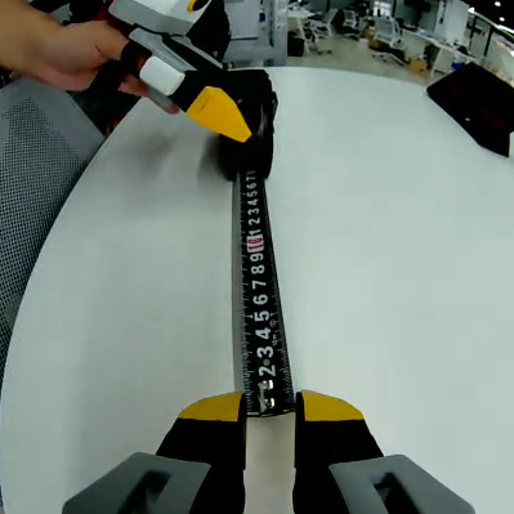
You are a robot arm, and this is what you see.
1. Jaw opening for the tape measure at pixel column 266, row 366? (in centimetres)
Around 2.5 cm
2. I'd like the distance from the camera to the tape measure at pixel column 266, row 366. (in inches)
Around 4.9 in
